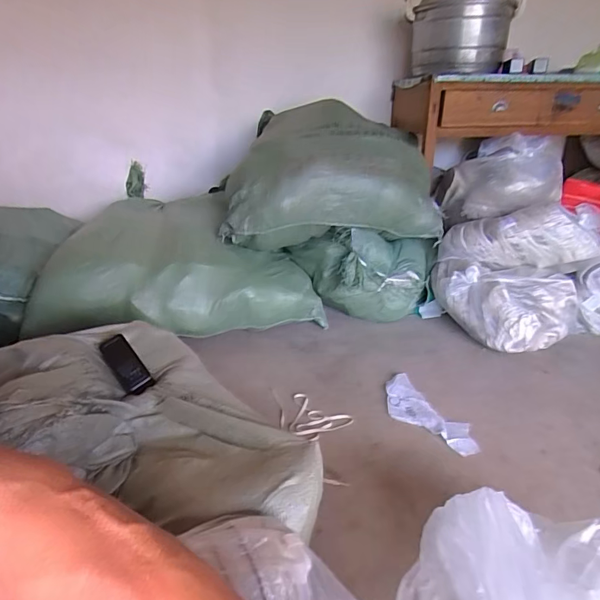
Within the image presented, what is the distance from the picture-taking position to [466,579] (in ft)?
2.034

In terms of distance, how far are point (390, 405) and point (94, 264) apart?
967mm

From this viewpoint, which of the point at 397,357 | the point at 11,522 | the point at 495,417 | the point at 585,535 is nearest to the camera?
the point at 11,522

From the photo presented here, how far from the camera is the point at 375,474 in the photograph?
915mm

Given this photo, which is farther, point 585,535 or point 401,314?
point 401,314

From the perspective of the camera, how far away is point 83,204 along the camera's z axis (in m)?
2.215

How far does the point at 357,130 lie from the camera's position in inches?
59.93

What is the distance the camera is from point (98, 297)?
1.259 metres

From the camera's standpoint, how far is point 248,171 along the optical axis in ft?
5.138

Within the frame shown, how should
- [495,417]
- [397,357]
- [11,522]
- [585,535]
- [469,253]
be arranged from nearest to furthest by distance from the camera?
[11,522], [585,535], [495,417], [397,357], [469,253]

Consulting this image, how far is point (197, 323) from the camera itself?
1350 millimetres

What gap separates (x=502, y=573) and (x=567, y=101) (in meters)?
1.726

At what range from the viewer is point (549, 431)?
1016 millimetres

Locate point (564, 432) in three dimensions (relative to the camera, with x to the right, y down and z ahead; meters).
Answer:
(0.621, 0.311, 1.009)

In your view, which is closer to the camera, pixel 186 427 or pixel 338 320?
pixel 186 427

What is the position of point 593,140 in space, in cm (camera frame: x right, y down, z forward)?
(132.1, -72.0, 193.7)

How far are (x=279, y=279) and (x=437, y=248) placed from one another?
0.625 m

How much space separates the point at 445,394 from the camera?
1.185m

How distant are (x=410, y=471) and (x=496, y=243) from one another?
34.72 inches

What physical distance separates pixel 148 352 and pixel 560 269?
1.330m

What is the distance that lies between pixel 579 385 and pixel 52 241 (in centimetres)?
178.6

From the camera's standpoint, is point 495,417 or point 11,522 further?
point 495,417

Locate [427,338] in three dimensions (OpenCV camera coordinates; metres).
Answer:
(0.431, 0.129, 1.452)
